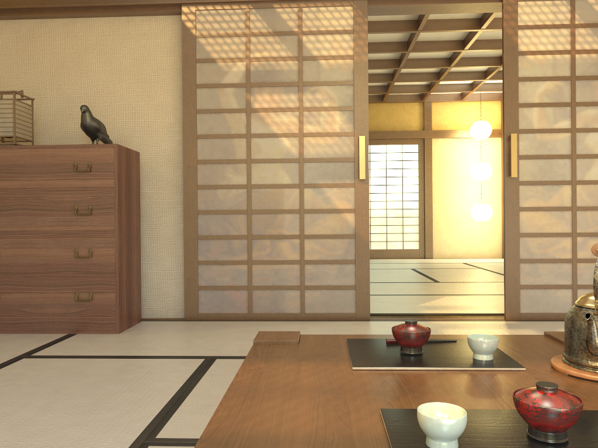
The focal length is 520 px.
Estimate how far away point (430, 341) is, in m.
1.454
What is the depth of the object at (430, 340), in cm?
147.1
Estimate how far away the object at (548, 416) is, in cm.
81.2
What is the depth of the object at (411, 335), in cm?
134.4
